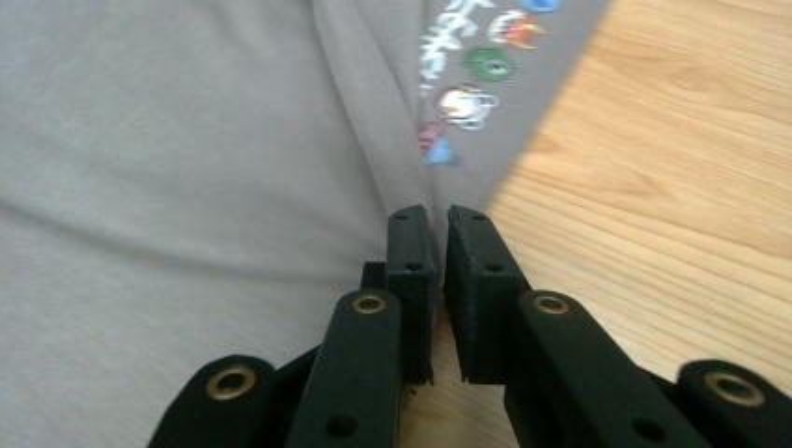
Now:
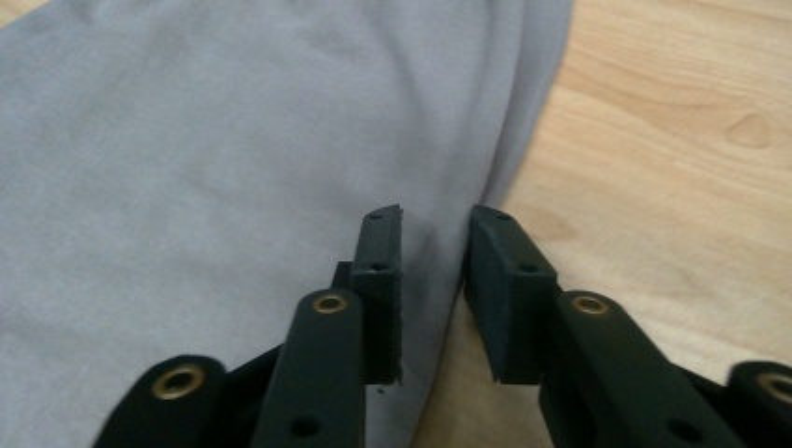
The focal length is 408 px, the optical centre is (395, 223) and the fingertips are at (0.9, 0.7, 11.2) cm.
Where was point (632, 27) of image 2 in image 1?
out of view
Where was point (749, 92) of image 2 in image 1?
[690, 51]
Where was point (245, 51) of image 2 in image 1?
out of view
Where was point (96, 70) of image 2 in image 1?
out of view
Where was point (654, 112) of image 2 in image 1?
[618, 62]
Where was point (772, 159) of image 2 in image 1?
[709, 100]
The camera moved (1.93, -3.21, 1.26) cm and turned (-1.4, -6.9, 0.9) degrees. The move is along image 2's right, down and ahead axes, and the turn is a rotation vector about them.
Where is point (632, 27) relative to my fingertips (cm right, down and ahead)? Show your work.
Match in image 1: out of view, so can't triangulate
Depth: about 14.8 cm
Right of the camera = (x - centre x) * depth / focal length = (632 - 395) * 14.8 / 408 = 8.6 cm
Down from the camera = (y - centre y) * depth / focal length = (27 - 223) * 14.8 / 408 = -7.1 cm
Offset = (right, down, depth) - fingertips = (8.6, -7.1, 14.8) - (0.9, 0.7, 11.2) = (7.7, -7.8, 3.6) cm
Is that point where the fingertips would close? no
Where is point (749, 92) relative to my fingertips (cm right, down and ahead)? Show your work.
Match in image 1: (690, 51)
Lens distortion: small
Corrected for the turn = (690, 51) rotated by (1.4, 6.9, -0.9) degrees = (773, 15)
Shift in y = 15 - 92 = -77 px
Pixels from centre = 15 - 223 = -208 px
Depth = (focal length * move down - pixels from centre * move ahead) / shift = (408 * (-3.21) - (-208) * 1.26) / (-77) = (-1309.68 - (-262.08)) / (-77) = -1047.6 / (-77) = 13.6 cm
Right of the camera: about 12.0 cm
Down from the camera: about -4.4 cm
Offset = (right, down, depth) - fingertips = (12.0, -4.4, 13.6) - (0.9, 0.7, 11.2) = (11.1, -5.1, 2.4) cm
Is that point where the fingertips would close? no
